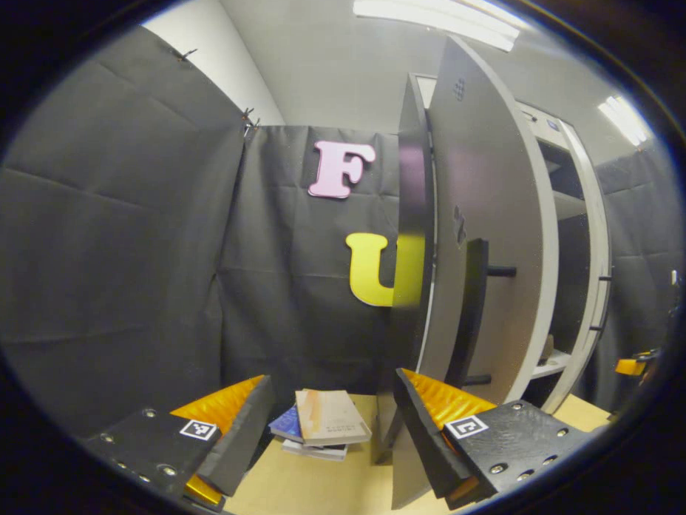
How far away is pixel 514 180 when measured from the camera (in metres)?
0.149

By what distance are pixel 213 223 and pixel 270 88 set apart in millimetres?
2138

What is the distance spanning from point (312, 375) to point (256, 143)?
4.168 ft

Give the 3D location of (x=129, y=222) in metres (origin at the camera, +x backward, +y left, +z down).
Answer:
(-0.436, 0.574, -0.111)

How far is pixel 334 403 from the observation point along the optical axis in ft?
2.192

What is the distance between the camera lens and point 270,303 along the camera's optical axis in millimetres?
892

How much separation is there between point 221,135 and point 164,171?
1.356 feet

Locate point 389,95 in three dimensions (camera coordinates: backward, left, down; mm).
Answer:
(-1900, -539, -1943)

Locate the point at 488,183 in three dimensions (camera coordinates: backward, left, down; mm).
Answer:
(-195, -149, -85)

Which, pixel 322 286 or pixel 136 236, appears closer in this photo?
pixel 136 236

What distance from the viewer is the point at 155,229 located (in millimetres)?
541

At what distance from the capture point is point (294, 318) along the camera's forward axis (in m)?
0.899

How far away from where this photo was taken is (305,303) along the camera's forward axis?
35.96 inches

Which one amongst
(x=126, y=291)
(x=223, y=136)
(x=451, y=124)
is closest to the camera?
(x=451, y=124)

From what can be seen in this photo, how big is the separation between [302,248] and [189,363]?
687mm

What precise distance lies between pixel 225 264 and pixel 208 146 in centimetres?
56.7

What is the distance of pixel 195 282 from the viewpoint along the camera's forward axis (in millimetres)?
731

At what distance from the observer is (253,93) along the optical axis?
1496mm

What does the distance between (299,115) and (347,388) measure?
3.069 meters

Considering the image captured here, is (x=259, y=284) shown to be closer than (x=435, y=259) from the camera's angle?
No

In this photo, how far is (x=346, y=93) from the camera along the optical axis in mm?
1945

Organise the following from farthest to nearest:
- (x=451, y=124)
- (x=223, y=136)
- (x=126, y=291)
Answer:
1. (x=223, y=136)
2. (x=126, y=291)
3. (x=451, y=124)
